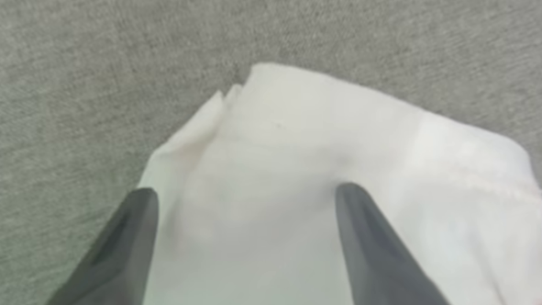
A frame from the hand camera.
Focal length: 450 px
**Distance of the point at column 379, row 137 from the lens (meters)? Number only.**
0.138

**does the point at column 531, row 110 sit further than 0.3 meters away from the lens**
No

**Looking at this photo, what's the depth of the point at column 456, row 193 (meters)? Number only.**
0.141

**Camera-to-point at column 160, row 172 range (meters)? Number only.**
0.126

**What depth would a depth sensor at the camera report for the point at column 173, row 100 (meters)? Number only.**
0.129

